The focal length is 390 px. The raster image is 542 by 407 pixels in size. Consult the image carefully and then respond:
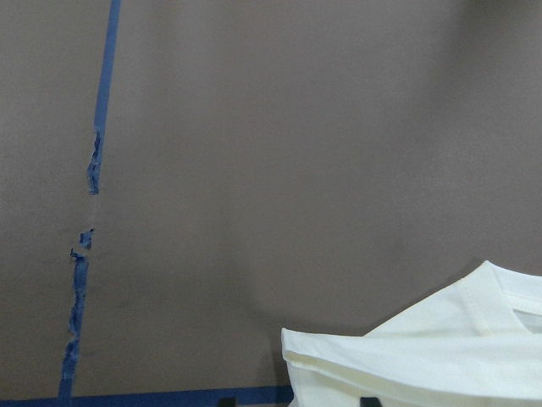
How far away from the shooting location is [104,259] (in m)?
0.275

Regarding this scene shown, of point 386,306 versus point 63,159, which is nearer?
point 386,306

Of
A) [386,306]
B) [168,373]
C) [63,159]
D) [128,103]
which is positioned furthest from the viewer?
[128,103]

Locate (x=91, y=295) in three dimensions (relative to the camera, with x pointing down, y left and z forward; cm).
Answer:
(6.1, 12.1, 26.6)

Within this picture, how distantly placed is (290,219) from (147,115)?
5.60 inches

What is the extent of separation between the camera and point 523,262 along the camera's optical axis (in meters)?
0.287

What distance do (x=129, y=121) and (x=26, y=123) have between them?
3.13 inches

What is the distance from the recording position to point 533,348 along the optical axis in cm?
26.5

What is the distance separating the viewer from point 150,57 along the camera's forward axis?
336mm

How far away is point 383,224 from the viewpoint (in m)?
0.293

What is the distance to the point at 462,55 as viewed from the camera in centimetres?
35.6

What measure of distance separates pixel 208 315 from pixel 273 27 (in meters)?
0.255

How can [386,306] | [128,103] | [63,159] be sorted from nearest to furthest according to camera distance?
1. [386,306]
2. [63,159]
3. [128,103]

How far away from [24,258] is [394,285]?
0.849ft

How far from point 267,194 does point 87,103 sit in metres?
0.164

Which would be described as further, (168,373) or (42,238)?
(42,238)

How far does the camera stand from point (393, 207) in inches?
11.76

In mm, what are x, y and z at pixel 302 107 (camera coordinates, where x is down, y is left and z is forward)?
(-82, -26, 327)

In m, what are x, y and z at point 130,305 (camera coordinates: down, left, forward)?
(0.067, 0.095, 0.265)

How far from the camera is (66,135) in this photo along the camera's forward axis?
1.004 ft

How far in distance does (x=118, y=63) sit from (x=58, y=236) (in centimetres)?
15.3

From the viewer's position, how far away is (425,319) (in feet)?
0.884

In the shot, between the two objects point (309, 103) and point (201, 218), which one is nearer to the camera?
point (201, 218)
